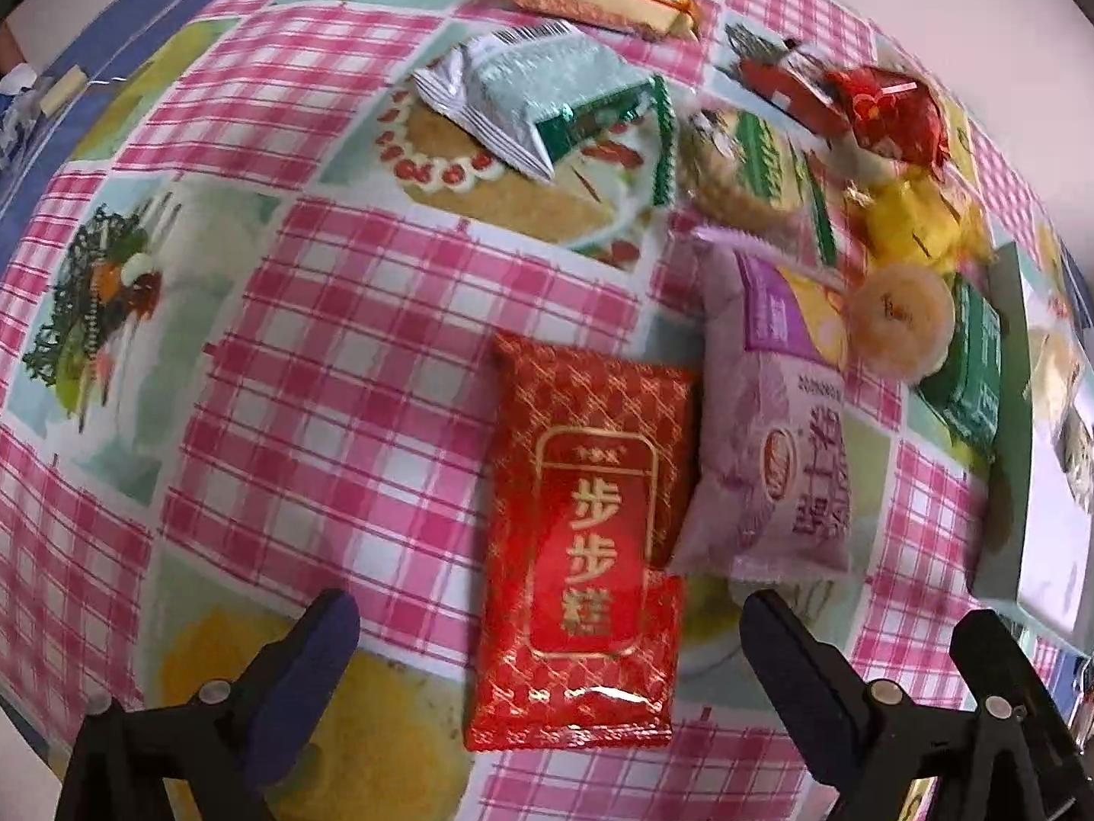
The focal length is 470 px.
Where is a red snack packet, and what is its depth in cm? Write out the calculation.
Position in the image: (596, 437)
Edges: (489, 541), (669, 555)
Size in pixels = √((669 − 489)² + (555 − 541)²) = 181 px
Real size ≈ 4.8 cm
Distance = focal length × real size ÷ size in pixels = 470 × 4.8 ÷ 181 = 12.5 cm
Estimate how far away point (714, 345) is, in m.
0.121
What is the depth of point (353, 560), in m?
0.120
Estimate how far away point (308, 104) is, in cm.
12.7
